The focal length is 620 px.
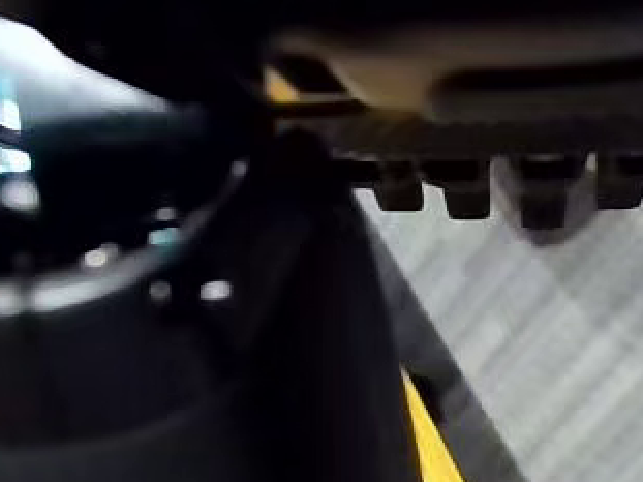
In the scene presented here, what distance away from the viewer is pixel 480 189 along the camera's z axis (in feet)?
0.40

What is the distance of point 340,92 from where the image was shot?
0.07m

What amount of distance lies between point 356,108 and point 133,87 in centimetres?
2.4

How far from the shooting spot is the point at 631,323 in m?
0.59

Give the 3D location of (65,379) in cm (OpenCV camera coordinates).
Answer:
(-1.8, 1.0, 5.0)

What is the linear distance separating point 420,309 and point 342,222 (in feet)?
2.52

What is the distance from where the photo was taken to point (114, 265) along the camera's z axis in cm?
5.1

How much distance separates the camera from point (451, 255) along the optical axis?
79.5cm

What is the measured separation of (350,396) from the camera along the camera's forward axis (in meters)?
0.07

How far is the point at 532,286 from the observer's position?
69.4 centimetres

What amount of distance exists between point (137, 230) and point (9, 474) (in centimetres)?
2.1

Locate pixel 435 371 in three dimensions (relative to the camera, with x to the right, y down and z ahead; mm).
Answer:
(145, 168, 787)

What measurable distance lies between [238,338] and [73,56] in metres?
0.03

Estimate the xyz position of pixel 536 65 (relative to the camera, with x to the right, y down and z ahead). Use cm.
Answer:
(2.0, -1.6, 5.6)

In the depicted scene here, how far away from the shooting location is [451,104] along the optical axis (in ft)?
0.21

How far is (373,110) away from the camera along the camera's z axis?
69 mm

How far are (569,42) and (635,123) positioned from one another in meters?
0.02
